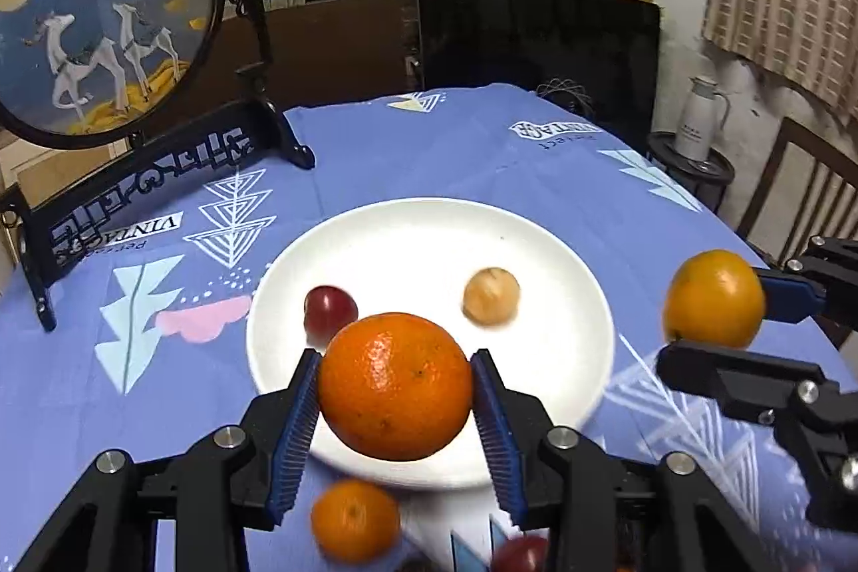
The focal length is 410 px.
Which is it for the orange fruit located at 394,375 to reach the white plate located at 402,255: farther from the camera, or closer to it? farther
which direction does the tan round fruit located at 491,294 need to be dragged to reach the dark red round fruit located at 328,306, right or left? left
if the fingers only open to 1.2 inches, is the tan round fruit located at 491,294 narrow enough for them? No.
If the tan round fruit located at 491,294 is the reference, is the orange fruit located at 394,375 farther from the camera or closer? closer
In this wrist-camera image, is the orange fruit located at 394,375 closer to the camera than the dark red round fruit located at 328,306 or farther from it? closer
